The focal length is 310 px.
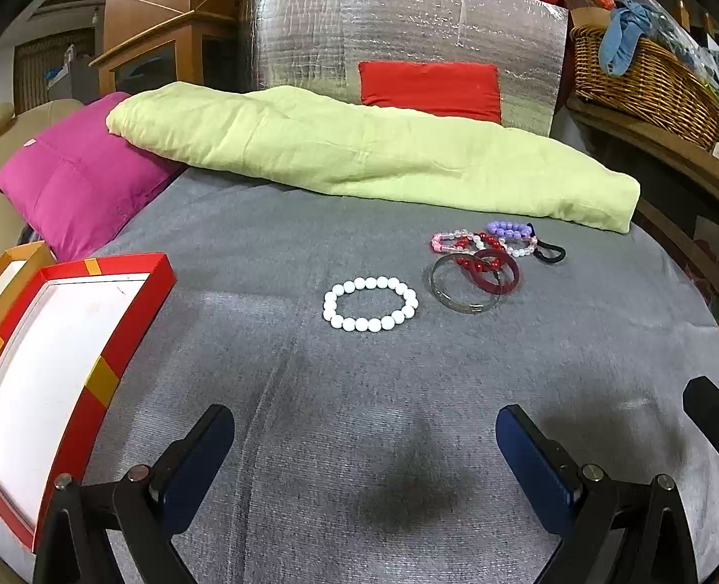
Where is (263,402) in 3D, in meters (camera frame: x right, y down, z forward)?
(-0.057, 0.064, 0.166)

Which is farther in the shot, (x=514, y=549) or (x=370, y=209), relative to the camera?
(x=370, y=209)

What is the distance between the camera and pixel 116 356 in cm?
16.3

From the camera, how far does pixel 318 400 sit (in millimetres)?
169

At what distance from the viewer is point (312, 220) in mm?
339

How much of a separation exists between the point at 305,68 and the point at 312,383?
971 millimetres

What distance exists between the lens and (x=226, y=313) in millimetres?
224

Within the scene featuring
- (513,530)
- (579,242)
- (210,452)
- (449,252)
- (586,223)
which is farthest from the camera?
(586,223)

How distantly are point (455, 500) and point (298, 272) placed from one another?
0.697 feet

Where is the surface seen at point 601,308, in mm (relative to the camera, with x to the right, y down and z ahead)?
(240, 11, 237)

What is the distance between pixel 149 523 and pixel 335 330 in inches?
6.97

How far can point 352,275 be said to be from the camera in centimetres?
26.1

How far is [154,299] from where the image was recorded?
214 millimetres

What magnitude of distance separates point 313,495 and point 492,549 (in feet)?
0.309

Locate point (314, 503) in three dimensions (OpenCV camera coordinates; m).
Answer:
(-0.022, 0.101, 0.122)

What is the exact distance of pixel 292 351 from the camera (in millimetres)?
199

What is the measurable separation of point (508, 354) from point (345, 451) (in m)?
0.129

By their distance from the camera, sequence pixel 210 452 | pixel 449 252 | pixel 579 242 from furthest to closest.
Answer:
pixel 579 242, pixel 449 252, pixel 210 452

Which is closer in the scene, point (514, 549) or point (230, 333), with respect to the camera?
point (514, 549)

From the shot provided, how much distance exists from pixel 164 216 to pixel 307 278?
10.22 inches

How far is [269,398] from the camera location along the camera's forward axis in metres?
0.168

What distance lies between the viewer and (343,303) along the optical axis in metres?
0.236

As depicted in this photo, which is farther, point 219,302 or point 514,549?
point 219,302
